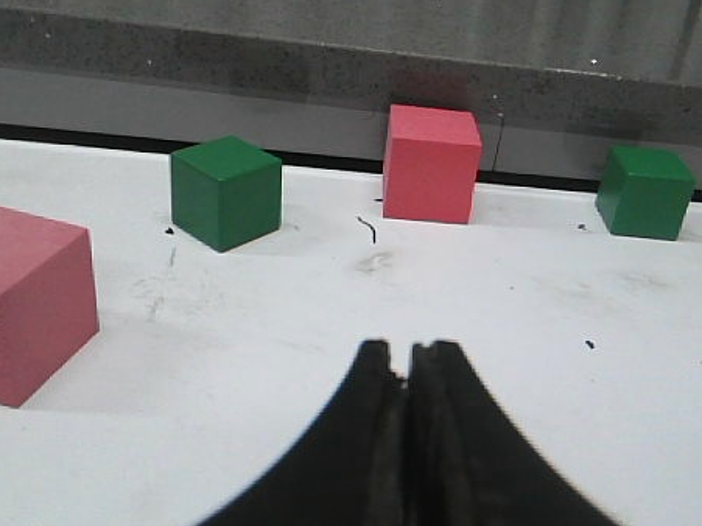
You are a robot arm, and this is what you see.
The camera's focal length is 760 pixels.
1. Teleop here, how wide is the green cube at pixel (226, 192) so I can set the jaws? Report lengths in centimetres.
I'd estimate 6.4 centimetres.
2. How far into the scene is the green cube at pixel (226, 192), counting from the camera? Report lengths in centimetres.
Estimated at 44.1 centimetres.
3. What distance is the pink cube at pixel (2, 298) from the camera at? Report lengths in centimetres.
Somewhere near 30.4 centimetres.
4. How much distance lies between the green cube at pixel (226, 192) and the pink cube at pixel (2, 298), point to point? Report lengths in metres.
About 0.154 metres.
